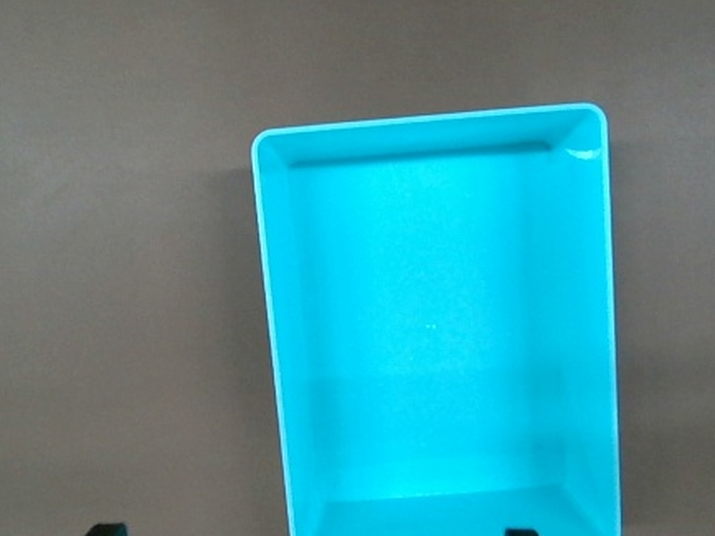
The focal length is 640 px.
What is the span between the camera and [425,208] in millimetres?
488

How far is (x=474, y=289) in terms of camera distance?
49.1 centimetres

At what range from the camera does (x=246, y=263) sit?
1.619 feet

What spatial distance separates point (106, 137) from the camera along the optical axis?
1.606 feet

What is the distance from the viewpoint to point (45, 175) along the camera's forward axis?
49.3 centimetres

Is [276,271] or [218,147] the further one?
[218,147]

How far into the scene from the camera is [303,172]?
48.7 centimetres

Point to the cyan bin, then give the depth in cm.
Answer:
(440, 335), 49.3 cm

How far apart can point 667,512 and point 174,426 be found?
40.3 centimetres

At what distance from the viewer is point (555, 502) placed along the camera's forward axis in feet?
1.54

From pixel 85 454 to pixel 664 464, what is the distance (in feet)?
1.53

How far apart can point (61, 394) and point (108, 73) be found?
252mm

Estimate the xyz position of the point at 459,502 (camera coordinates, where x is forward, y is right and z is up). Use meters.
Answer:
(0.488, 0.080, -0.184)

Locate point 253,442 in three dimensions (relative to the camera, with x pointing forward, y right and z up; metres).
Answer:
(0.503, -0.083, -0.140)

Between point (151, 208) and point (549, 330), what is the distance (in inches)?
12.57

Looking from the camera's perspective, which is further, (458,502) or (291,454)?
(458,502)

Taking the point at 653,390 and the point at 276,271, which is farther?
the point at 653,390

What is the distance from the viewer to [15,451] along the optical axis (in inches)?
20.01
